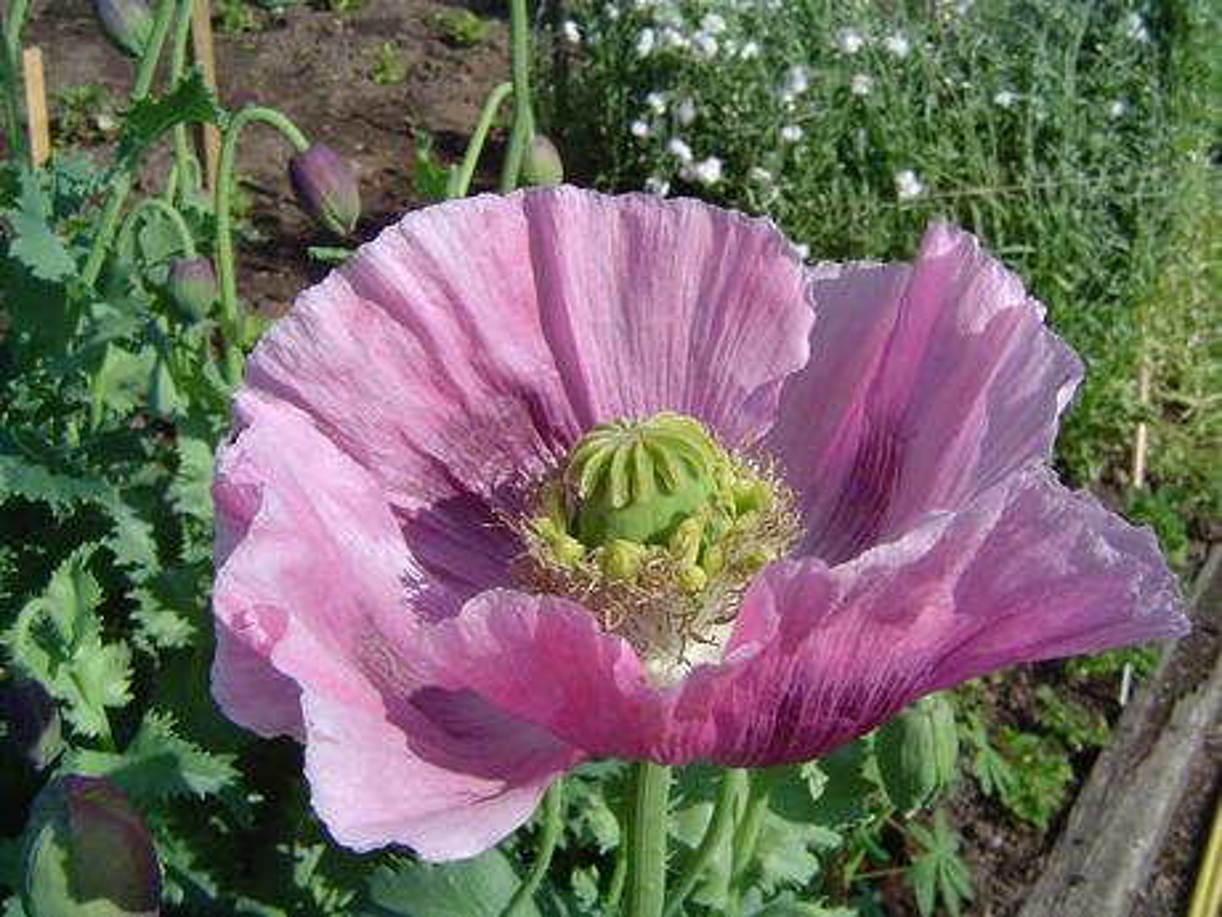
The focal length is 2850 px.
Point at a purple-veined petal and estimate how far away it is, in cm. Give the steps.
Position in the image: (832, 633)
Opposite edges: (439, 681), (1162, 564)
Size in pixels = √((1162 - 439)² + (681 - 564)²) = 732 px
Actual size ≈ 8.1 cm
Depth = focal length · actual size / size in pixels = 2850 · 8.1 / 732 = 31.5 cm
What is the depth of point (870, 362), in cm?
37.5
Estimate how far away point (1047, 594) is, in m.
0.313
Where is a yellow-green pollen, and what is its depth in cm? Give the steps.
Position in the image: (657, 535)
Opposite edges: (522, 527), (790, 540)
Size in pixels = √((790 - 522)² + (540 - 527)²) = 268 px
Actual size ≈ 3.4 cm
Depth = focal length · actual size / size in pixels = 2850 · 3.4 / 268 = 36.2 cm
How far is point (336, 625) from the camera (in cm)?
33.5
